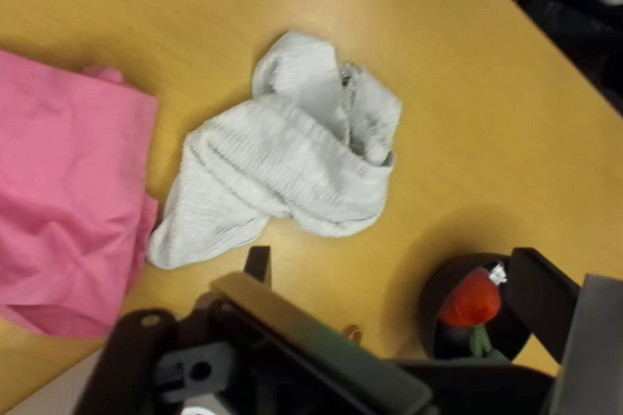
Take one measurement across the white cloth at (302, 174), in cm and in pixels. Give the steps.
Real size ~ 18.2 cm
Edges: (187, 135), (385, 203)
Size in the image = sqrt((385 - 187)**2 + (203 - 135)**2) = 209 px
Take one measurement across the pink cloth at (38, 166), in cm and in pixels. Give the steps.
Real size ~ 21.7 cm
Edges: (38, 63), (38, 334)
Size in the image = 334 - 63 = 271 px
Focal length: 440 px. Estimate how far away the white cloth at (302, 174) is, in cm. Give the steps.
Depth = focal length * real size / size in the image = 440 * 18.2 / 209 = 38.3 cm
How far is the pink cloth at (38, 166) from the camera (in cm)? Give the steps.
Depth = focal length * real size / size in the image = 440 * 21.7 / 271 = 35.2 cm
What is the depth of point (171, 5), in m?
0.365
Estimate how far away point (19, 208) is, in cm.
34.8
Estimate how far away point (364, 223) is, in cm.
41.5
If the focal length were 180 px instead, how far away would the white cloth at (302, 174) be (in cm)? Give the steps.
Depth = focal length * real size / size in the image = 180 * 18.2 / 209 = 15.7 cm
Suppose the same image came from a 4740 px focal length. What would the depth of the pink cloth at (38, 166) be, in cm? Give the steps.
Depth = focal length * real size / size in the image = 4740 * 21.7 / 271 = 379.5 cm
